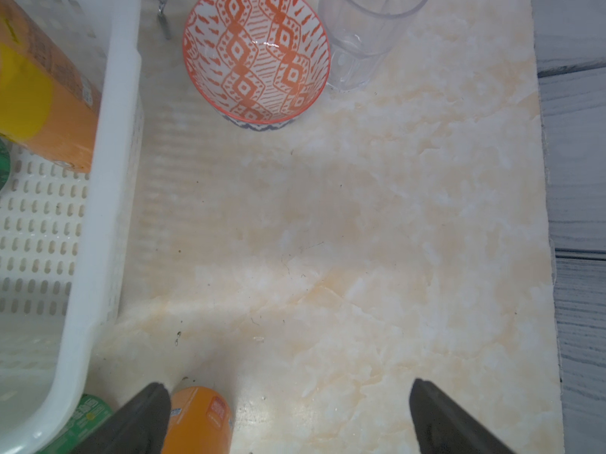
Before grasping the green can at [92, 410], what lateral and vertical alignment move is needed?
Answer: Left: 15.3 centimeters, then down: 10.8 centimeters
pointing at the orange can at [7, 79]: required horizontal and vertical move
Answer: Left: 14.3 centimeters, then up: 9.8 centimeters
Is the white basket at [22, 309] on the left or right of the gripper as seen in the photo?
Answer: Left
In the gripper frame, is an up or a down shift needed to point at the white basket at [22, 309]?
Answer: Down
